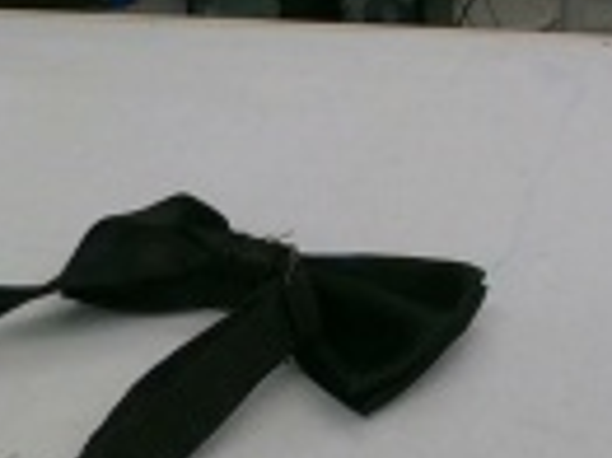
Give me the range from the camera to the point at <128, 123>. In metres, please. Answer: 0.364 m.
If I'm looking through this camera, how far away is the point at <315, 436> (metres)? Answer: 0.206 m.
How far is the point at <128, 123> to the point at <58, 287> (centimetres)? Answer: 12.9 cm.
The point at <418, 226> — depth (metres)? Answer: 0.281 m.
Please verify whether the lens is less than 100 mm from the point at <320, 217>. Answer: No.
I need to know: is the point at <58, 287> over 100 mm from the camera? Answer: Yes.
